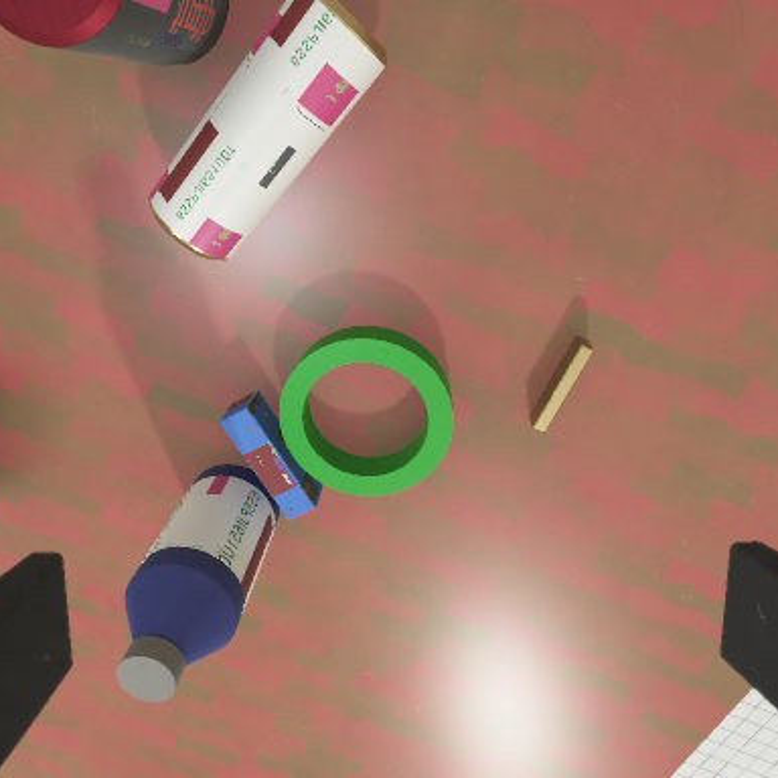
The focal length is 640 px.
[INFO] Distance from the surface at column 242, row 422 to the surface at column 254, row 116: 0.175 m
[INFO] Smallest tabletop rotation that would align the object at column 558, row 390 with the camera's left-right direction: 67 degrees
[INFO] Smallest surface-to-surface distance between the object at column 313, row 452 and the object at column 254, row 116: 0.070 m
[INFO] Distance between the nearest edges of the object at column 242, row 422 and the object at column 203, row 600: 0.011 m
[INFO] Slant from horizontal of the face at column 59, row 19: 0 degrees
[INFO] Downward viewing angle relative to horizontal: 66 degrees
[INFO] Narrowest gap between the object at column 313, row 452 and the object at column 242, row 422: 0.005 m
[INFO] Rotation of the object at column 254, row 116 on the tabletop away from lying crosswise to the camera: 47 degrees
